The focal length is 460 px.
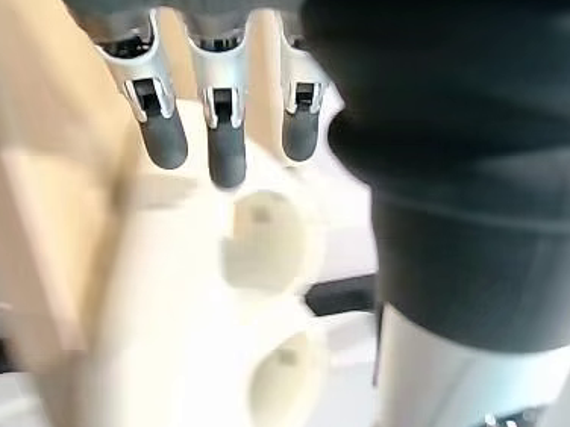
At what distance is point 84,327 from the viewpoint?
11.8cm

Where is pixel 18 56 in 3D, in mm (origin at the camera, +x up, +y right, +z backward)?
(34, -58, -98)

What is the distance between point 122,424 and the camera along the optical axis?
0.108 m

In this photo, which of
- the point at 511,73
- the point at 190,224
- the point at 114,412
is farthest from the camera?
the point at 190,224

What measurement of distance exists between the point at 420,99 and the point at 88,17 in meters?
0.050

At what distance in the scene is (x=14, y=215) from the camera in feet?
0.321

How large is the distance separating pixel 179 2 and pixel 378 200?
40 mm

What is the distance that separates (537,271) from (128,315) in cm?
10.9

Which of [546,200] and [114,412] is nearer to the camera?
[546,200]

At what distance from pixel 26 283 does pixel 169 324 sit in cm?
4.5

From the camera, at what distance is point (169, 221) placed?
15.0 centimetres

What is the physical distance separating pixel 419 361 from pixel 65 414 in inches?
3.52

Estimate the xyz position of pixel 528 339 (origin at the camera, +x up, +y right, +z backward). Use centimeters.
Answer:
(-1.5, 2.8, -5.4)

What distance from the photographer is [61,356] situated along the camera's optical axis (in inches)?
4.39

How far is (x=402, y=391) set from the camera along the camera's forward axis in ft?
0.222

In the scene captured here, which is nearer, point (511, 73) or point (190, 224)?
point (511, 73)

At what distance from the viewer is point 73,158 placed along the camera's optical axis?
0.390 feet

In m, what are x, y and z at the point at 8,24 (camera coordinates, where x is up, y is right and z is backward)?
(0.040, -0.059, -0.096)

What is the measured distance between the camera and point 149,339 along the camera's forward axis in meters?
0.129

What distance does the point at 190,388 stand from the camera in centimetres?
13.5

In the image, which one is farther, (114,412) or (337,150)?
(114,412)

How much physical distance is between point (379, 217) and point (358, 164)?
1.1 centimetres

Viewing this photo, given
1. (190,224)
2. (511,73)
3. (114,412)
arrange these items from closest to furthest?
(511,73) → (114,412) → (190,224)
